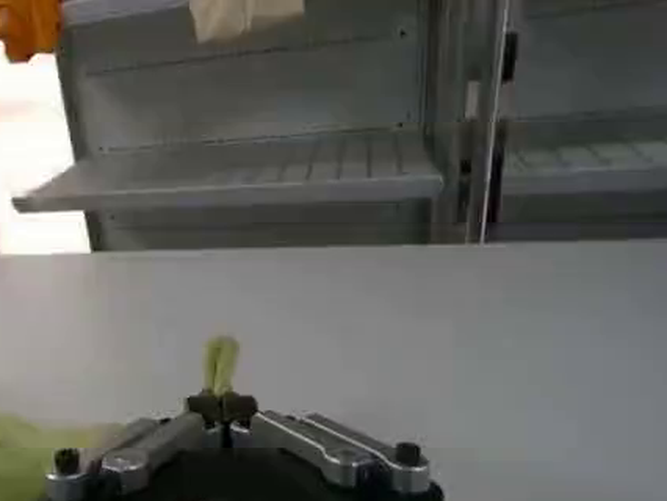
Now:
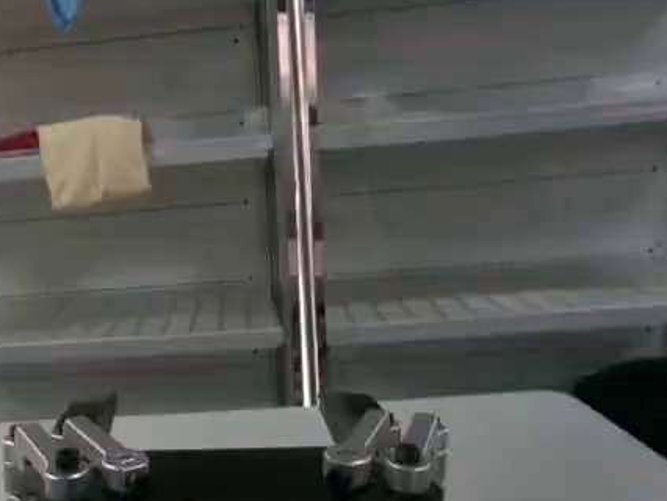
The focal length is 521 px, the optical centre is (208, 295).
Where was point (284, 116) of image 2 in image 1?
out of view
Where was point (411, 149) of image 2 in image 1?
out of view
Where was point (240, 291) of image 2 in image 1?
[389, 139]
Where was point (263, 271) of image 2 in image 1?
[416, 116]
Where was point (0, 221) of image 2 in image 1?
[134, 66]
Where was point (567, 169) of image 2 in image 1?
out of view
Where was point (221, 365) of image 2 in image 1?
[360, 220]
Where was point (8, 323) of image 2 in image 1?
[148, 171]
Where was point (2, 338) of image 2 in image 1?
[145, 185]
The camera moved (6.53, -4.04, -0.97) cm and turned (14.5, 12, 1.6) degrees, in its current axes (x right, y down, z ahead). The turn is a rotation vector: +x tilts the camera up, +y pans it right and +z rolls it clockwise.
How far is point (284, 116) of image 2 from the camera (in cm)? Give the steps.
Match in image 1: out of view, so can't triangulate
Depth ≈ 83.2 cm
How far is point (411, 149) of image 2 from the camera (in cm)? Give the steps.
Match in image 1: out of view, so can't triangulate
Depth ≈ 128.3 cm
